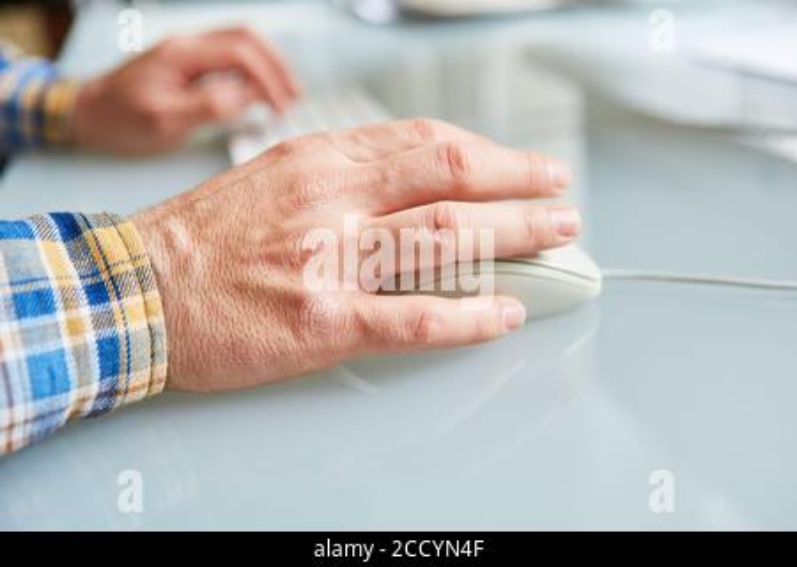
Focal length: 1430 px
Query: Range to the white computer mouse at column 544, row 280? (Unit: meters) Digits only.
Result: 0.66
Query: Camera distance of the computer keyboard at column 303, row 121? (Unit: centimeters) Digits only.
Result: 94
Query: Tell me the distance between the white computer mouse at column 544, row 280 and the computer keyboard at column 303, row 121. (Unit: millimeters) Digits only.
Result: 324
